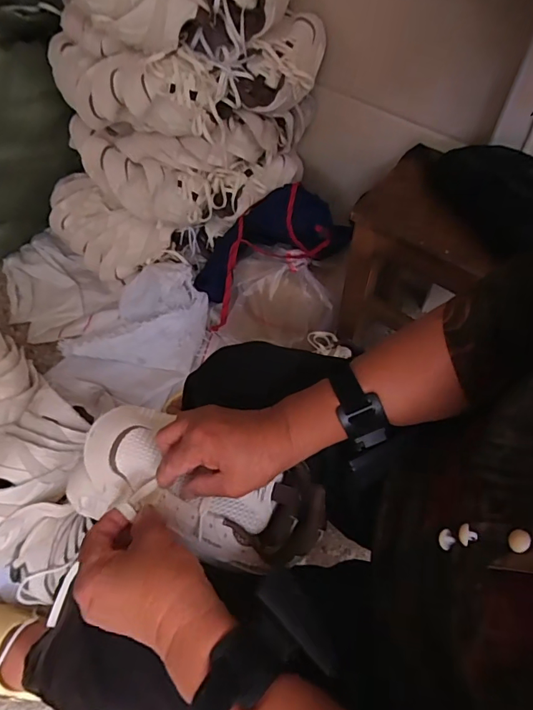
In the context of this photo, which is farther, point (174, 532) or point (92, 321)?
point (92, 321)

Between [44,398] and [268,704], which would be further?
[44,398]

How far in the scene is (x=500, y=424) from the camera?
0.857 feet

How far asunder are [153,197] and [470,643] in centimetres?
82.1

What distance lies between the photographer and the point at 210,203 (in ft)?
3.019

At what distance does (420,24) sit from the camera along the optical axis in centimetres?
66.3

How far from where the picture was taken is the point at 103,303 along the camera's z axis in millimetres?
1090

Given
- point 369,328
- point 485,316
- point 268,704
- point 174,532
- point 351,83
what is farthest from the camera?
point 369,328

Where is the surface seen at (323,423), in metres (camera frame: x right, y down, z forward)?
(0.047, 0.055, 0.370)

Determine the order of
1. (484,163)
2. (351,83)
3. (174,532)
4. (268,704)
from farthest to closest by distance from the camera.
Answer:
(351,83), (484,163), (174,532), (268,704)

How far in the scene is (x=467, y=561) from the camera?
9.25 inches

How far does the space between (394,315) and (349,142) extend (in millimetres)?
489

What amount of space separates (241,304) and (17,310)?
576 mm

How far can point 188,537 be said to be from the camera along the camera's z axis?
1.301 feet

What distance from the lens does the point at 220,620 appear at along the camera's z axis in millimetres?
294

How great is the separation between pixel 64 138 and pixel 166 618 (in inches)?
37.97

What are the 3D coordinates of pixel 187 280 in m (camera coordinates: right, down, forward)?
(-0.166, -0.160, 0.955)

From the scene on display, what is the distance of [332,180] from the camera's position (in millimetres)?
1113

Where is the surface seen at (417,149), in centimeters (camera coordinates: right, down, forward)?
(24.3, -33.0, 69.2)

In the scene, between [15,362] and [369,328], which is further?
[369,328]

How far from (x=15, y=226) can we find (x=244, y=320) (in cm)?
66.0

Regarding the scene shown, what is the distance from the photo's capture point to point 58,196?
104.1cm

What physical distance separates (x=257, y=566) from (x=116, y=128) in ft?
2.779
